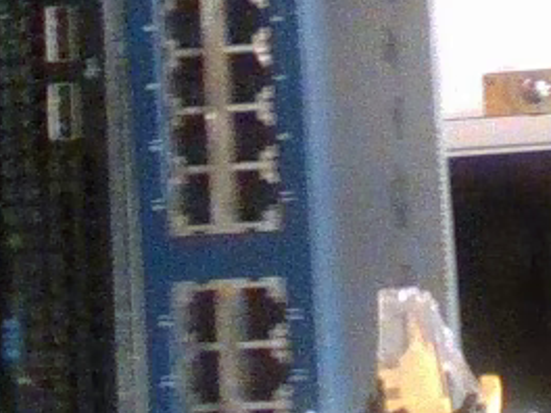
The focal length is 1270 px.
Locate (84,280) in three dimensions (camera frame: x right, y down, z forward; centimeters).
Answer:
(-4.4, 1.7, 30.2)

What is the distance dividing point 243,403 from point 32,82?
3.57 inches

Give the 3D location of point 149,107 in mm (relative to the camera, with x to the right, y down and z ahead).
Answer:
(-30, -24, 309)

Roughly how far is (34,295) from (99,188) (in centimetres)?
2.8

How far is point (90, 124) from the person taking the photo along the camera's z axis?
1.011ft

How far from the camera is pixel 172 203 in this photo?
1.011 feet

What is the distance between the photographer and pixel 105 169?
307 millimetres

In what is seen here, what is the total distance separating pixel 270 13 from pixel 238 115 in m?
0.026

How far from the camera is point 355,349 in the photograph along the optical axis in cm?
32.9

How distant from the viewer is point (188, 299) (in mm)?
306

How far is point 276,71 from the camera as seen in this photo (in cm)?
30.6

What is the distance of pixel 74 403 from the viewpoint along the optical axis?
0.299 metres

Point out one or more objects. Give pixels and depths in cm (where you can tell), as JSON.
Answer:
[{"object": "clear plug", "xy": [405, 313]}, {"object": "blue network switch", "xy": [222, 90], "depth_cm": 30.7}]

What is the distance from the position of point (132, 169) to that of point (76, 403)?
2.18 inches

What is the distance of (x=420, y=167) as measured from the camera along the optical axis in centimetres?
45.9
